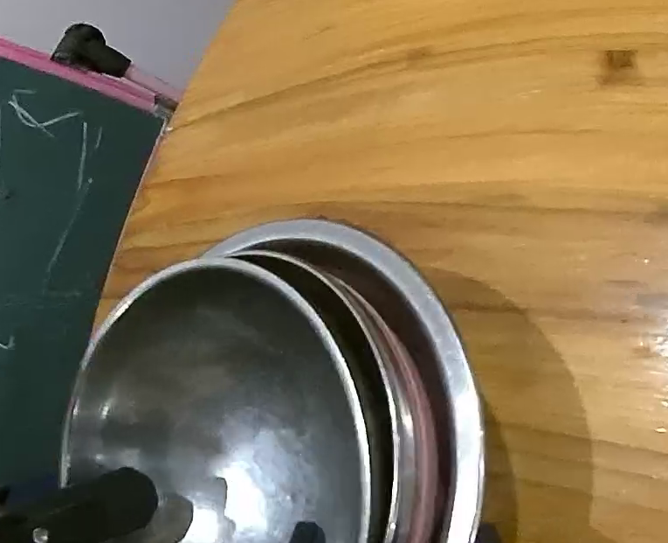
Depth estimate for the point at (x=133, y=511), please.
about 14.2cm
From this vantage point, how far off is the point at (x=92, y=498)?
about 13.5cm
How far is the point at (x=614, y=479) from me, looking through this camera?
about 12.8cm
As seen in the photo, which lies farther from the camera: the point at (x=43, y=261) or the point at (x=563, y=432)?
the point at (x=43, y=261)
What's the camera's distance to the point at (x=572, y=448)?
about 13.9cm
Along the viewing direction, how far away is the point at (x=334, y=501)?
about 12.4cm
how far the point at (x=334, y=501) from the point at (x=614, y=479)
about 8.1cm
